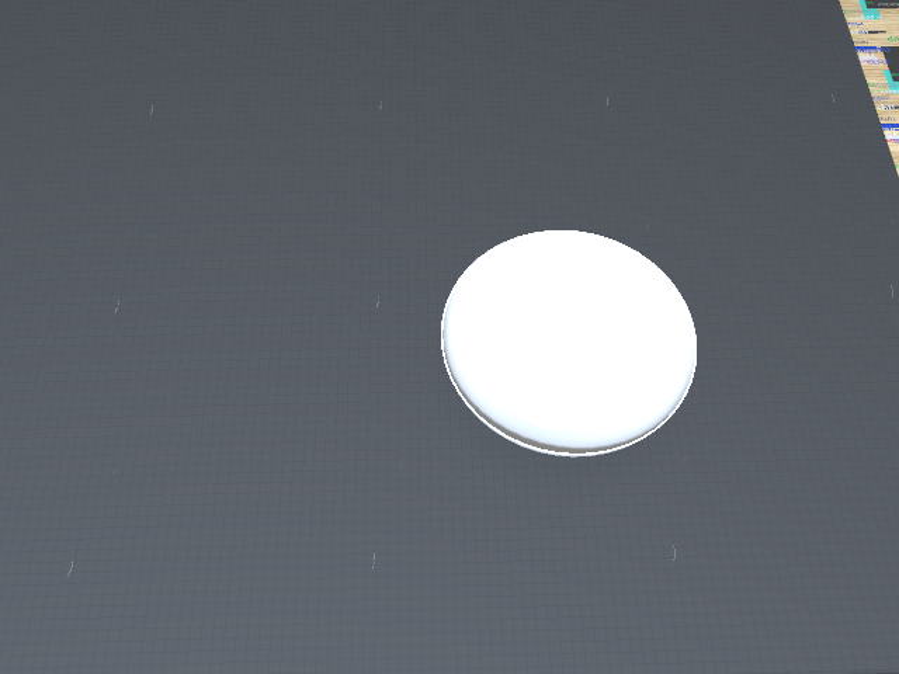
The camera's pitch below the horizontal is 62°.
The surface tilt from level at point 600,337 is 0°.
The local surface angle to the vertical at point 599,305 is 49°.
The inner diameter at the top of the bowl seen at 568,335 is 7.9 in.
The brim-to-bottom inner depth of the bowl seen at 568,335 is 2.1 in.
